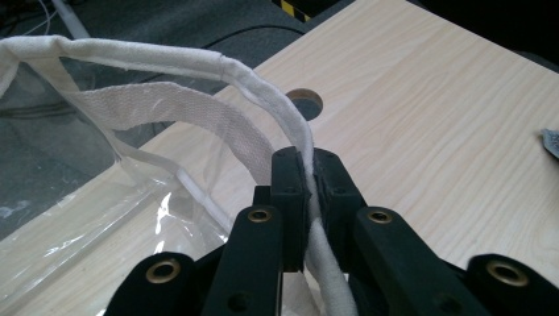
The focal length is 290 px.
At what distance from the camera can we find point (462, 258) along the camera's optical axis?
0.805 feet

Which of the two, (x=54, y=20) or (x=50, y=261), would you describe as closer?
(x=50, y=261)

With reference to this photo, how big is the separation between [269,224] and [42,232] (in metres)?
0.315

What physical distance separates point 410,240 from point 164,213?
26.2 centimetres

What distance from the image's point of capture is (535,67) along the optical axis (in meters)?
0.346

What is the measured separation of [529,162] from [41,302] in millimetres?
476

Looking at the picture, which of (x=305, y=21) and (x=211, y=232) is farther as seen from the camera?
(x=305, y=21)

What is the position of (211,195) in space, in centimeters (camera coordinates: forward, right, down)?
(28.7, -6.8, 3.7)

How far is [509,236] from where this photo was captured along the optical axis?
0.830 ft

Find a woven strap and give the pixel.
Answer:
(198, 112)

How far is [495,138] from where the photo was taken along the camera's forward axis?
30.1 centimetres

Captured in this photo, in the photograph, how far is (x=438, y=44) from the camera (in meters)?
0.374

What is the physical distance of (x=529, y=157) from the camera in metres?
0.289

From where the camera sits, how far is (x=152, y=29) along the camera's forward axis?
1404 millimetres

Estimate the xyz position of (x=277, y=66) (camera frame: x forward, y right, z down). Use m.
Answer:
(0.369, -0.002, -0.119)

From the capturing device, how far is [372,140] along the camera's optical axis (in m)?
0.308

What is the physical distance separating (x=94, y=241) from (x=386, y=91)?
0.350m
